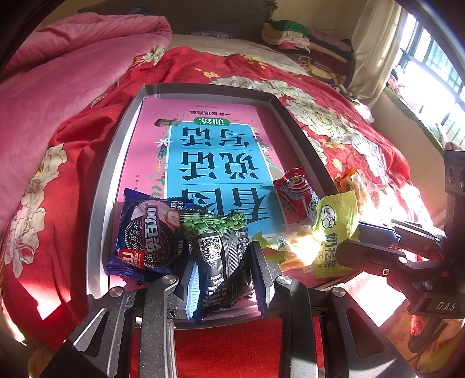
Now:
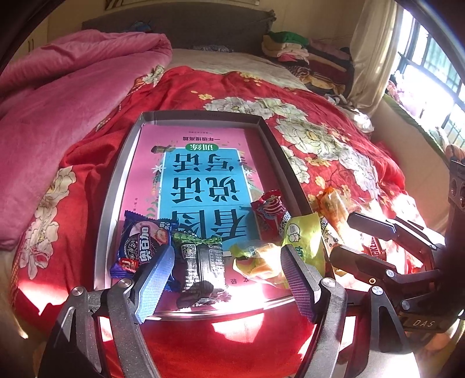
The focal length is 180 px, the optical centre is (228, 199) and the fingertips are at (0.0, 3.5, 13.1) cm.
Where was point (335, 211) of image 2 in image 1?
[358, 194]
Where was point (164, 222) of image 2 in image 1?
[175, 201]
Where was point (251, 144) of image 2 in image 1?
[264, 121]
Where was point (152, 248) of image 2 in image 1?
[161, 235]
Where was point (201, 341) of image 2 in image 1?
[225, 345]
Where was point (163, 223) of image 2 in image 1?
[175, 203]
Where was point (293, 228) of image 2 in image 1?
[328, 211]
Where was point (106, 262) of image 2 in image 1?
[101, 255]
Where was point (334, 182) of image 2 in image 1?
[349, 165]
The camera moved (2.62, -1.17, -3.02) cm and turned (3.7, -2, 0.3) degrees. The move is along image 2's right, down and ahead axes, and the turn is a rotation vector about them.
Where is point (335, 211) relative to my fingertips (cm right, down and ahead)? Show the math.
Match in image 1: (358, 194)
Lens distortion: too large to triangulate
Depth by eye ≈ 20.3 cm
Right of the camera ≈ 13.9 cm
Down from the camera ≈ 1.6 cm
From the fingertips = (right, down, depth) − fingertips = (13.9, 1.6, 20.3) − (0.0, 3.5, 13.1) = (13.9, -1.9, 7.2) cm
Between the fingers? no
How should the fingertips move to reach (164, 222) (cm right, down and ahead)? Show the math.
Match in image 1: (175, 201)
Lens distortion: too large to triangulate
Depth by eye ≈ 16.2 cm
Right of the camera ≈ -6.1 cm
Down from the camera ≈ 2.2 cm
From the fingertips = (right, down, depth) − fingertips = (-6.1, 2.2, 16.2) − (0.0, 3.5, 13.1) = (-6.1, -1.3, 3.1) cm
Between the fingers? no
